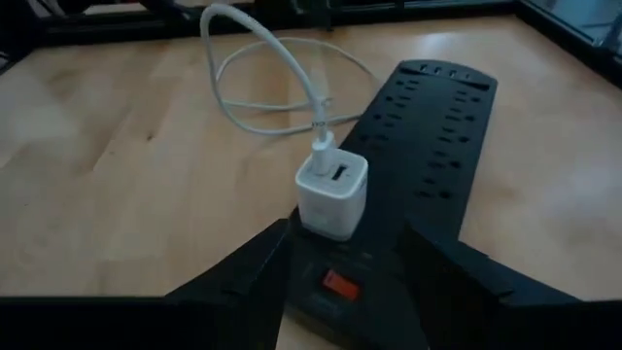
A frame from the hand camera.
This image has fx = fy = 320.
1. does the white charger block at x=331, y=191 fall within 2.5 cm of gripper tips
No.
